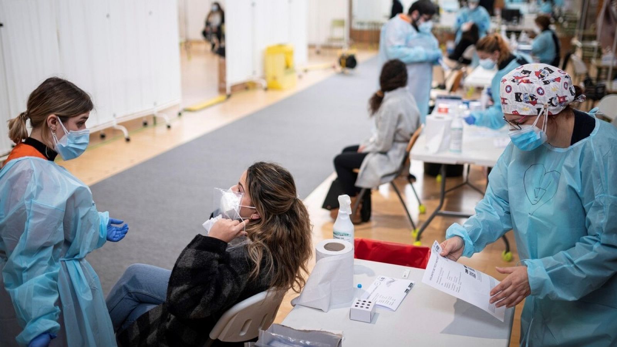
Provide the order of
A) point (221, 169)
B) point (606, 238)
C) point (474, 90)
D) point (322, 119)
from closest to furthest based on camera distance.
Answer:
point (606, 238)
point (221, 169)
point (322, 119)
point (474, 90)

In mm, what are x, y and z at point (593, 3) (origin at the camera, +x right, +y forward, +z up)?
(5899, 11930, 3522)

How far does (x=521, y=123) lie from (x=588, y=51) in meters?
9.92

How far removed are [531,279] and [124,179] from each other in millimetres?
4413

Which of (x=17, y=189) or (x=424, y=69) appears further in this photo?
(x=424, y=69)

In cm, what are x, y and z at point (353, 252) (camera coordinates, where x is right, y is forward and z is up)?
(18, 231, -32)

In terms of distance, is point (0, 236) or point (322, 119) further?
point (322, 119)

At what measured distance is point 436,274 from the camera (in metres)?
1.95

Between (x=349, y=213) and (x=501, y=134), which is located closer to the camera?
(x=349, y=213)

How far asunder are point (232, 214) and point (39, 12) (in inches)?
166

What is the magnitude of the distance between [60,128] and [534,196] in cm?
177

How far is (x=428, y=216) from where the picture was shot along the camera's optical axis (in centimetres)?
482

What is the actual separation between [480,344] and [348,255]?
0.53 m

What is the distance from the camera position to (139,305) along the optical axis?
253 centimetres

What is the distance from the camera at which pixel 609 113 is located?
4.02 m

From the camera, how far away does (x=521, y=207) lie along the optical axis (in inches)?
81.1

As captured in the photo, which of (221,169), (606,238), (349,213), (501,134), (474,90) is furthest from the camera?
(474,90)

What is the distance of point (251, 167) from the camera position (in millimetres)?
2184

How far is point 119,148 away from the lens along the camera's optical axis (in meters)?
6.49

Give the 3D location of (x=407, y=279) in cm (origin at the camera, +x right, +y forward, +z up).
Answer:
(40, 232, -43)

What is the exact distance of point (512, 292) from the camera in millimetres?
1891

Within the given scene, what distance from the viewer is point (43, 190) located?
206 cm

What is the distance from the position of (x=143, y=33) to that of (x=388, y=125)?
12.7 feet
